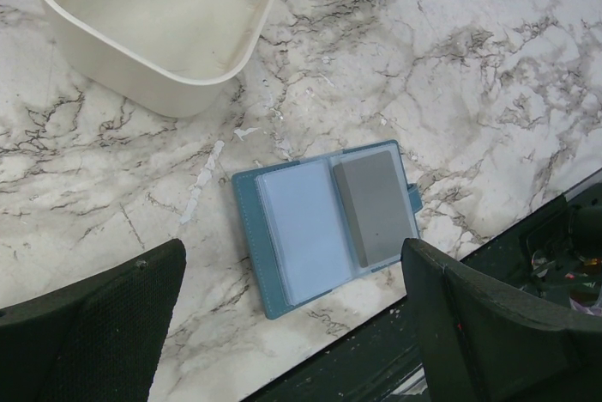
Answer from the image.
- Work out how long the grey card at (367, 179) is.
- about 8.4 centimetres
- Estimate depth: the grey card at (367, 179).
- about 29.8 centimetres
